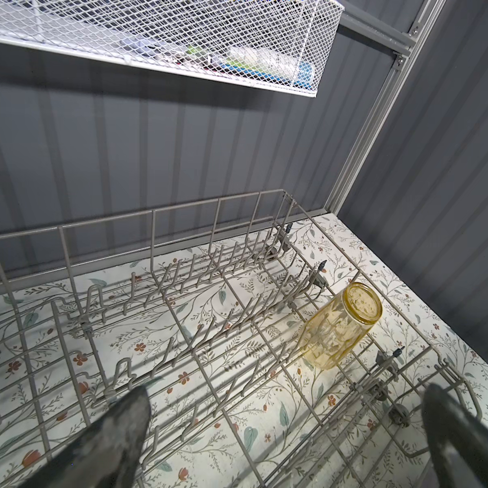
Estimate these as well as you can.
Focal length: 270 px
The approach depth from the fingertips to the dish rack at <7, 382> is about 0.166 m.
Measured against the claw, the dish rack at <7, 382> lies left.
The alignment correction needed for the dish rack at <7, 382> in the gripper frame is 0.343 m left and 0.206 m down.
